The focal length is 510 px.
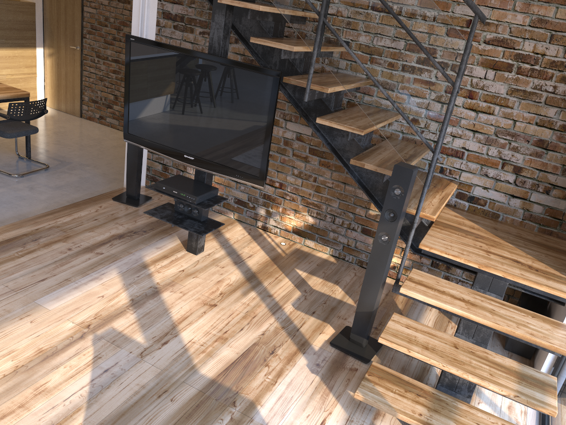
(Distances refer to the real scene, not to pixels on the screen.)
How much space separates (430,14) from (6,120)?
4649mm

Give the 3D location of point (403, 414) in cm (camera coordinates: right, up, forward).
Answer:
(58, -98, 244)

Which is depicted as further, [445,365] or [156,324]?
[156,324]

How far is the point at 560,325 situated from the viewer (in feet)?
9.04

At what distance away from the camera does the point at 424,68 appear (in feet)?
8.69

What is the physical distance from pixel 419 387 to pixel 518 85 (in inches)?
80.7

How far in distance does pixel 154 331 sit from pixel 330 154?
195 centimetres

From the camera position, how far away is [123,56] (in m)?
6.93

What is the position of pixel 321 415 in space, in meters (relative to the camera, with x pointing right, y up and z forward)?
(0.20, -1.04, 2.60)

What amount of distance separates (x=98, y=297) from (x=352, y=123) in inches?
75.9

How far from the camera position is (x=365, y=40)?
2.75 meters

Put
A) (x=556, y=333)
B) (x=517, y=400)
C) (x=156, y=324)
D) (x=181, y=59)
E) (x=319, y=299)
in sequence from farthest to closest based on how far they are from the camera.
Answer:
(x=319, y=299), (x=181, y=59), (x=156, y=324), (x=556, y=333), (x=517, y=400)

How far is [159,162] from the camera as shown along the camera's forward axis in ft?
16.0

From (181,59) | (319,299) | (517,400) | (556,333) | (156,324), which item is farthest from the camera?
(319,299)

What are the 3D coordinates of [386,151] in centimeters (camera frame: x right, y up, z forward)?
(68, 40, 336)

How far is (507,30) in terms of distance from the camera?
328 cm

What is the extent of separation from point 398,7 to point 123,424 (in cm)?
245

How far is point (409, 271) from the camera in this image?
4.03 m

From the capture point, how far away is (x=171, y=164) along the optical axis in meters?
4.82

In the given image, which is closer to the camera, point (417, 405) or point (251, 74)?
point (417, 405)

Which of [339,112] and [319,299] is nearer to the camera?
[339,112]

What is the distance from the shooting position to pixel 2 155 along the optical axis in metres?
5.69

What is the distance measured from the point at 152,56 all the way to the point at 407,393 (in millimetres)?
2616
